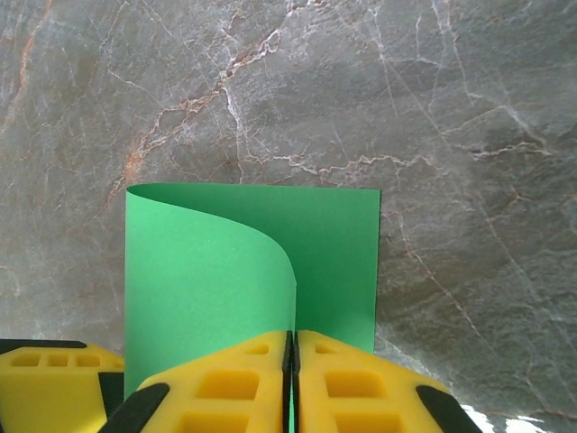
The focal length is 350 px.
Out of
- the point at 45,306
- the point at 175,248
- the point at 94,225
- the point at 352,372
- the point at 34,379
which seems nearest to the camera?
the point at 352,372

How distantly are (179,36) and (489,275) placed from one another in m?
0.132

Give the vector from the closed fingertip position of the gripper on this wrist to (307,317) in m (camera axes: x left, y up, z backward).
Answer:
(-0.004, 0.003, -0.016)

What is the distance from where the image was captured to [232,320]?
0.115 meters

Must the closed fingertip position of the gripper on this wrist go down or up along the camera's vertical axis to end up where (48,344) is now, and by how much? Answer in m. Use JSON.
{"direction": "down", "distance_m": 0.025}

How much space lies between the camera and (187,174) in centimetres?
13.8

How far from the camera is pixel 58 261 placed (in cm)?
20.1

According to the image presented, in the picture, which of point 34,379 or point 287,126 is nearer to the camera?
point 287,126

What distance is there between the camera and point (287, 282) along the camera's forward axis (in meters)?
0.108

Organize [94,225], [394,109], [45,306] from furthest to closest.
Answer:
1. [45,306]
2. [94,225]
3. [394,109]

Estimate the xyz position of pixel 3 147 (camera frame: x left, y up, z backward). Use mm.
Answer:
(187, 43, -226)

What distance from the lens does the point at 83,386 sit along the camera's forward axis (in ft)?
0.487

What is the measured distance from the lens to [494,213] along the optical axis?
0.084 m

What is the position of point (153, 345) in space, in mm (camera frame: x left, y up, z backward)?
(50, -48, -127)

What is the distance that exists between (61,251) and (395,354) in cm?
18.8

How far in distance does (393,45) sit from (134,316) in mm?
123

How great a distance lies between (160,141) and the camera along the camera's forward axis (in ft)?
0.474

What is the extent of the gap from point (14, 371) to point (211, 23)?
153 millimetres

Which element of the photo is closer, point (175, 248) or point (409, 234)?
point (409, 234)

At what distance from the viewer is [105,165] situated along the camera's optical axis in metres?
0.167

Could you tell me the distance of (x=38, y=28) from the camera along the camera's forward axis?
188 mm

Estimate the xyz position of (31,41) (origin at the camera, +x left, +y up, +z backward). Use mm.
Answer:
(145, 95, -194)

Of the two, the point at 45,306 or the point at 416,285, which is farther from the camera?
the point at 45,306

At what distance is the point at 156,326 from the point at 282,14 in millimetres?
113

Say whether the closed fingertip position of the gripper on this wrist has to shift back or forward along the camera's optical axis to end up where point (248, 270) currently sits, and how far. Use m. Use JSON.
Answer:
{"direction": "forward", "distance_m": 0.018}

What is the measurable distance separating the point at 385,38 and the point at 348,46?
11mm

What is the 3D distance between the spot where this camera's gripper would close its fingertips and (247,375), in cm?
2.5
